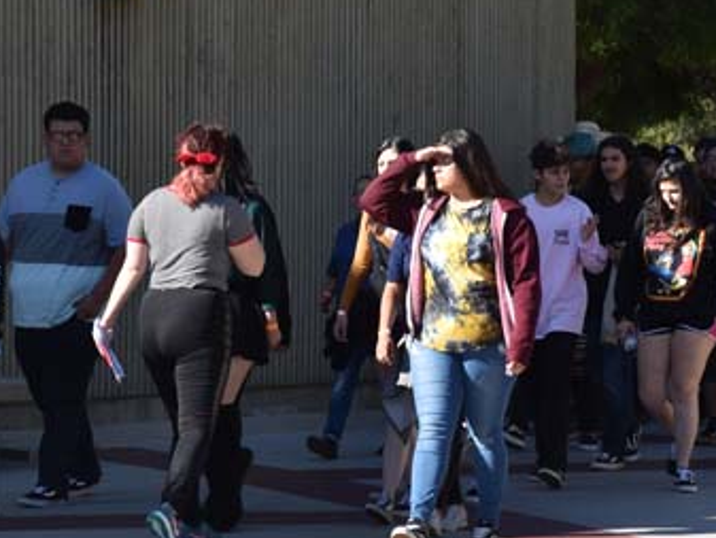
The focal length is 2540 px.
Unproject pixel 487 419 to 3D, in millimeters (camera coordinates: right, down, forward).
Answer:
(530, 617, 10364)

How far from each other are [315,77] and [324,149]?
46 cm

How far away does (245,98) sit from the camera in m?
15.8

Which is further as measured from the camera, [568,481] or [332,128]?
[332,128]

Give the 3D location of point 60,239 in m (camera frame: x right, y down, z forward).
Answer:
(-1.38, -0.14, 11.85)

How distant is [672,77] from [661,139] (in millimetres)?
18186

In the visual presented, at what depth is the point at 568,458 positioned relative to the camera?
1429 cm

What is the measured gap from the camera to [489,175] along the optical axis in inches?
408

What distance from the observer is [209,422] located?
33.4 feet

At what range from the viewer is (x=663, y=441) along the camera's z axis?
15.3m

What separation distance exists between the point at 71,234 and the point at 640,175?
4.20 meters

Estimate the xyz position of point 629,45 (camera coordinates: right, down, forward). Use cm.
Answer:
(258, -212, 2400)

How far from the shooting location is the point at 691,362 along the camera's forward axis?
1243 centimetres

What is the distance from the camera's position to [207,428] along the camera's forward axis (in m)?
10.2

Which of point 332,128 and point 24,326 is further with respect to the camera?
point 332,128

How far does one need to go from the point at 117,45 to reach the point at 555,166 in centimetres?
352

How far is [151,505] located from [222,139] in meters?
2.44

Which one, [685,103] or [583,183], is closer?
[583,183]

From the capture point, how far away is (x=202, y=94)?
15553 millimetres

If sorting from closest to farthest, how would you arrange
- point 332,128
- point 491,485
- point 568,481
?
point 491,485
point 568,481
point 332,128

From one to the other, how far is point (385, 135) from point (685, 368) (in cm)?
458

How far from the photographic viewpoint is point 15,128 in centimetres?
1472

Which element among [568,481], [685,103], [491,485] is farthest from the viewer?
[685,103]
